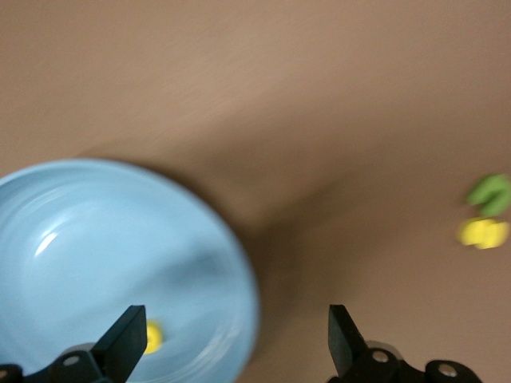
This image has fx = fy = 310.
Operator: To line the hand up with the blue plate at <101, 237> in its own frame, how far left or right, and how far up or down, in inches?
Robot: 3.7 in left; 1.2 in up
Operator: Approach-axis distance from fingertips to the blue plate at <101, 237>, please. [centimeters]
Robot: approx. 4.3 cm
